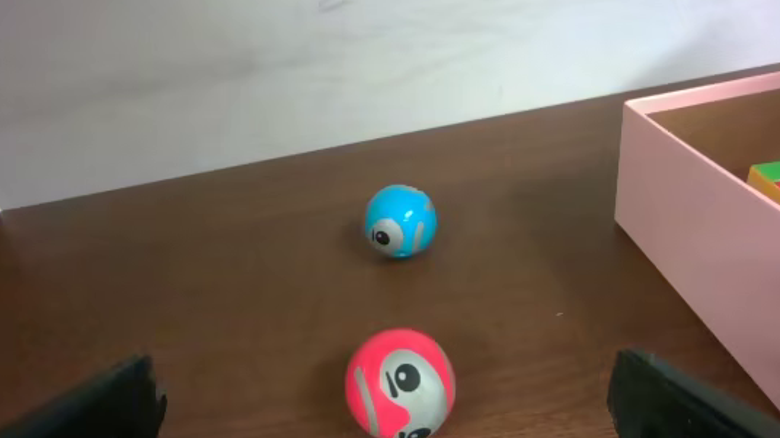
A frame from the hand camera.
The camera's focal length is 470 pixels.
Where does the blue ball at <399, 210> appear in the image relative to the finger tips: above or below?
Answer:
Above
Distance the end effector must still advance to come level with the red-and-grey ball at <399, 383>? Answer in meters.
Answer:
0.096 m
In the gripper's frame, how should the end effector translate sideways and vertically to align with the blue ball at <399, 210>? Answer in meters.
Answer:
0.007 m to the right, 0.091 m down
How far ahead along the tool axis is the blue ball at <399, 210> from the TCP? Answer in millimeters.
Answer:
261 mm
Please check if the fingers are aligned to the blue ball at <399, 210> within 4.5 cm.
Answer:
No
